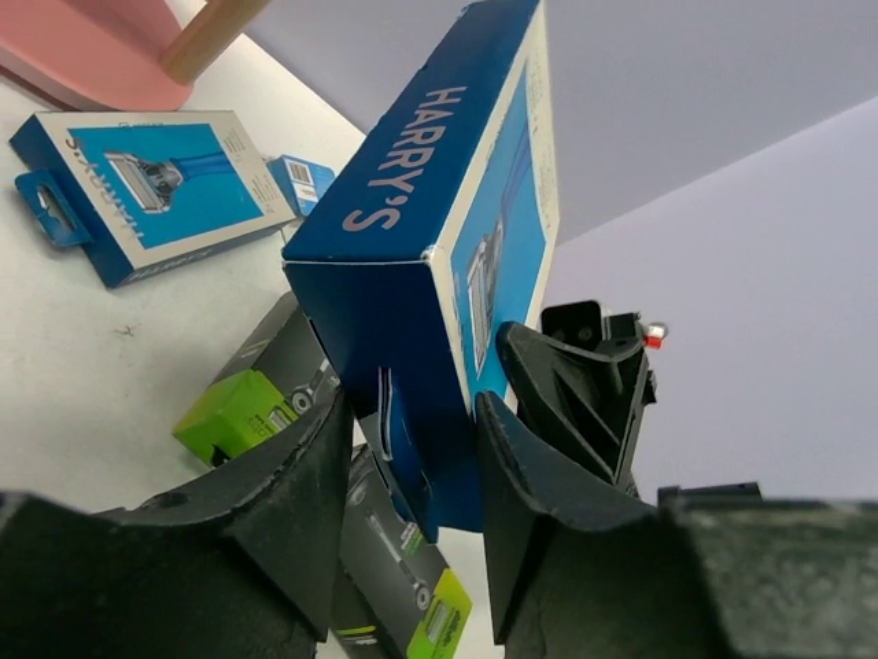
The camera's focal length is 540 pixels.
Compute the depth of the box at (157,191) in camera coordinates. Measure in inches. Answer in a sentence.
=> The camera sees the box at (157,191) at a depth of 15.2 inches.
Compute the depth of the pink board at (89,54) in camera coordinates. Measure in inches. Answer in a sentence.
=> The camera sees the pink board at (89,54) at a depth of 15.3 inches.
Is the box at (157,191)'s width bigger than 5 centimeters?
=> Yes.
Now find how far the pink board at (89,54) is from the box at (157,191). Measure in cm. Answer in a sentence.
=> The estimated distance from the pink board at (89,54) to the box at (157,191) is 11.2 centimeters.
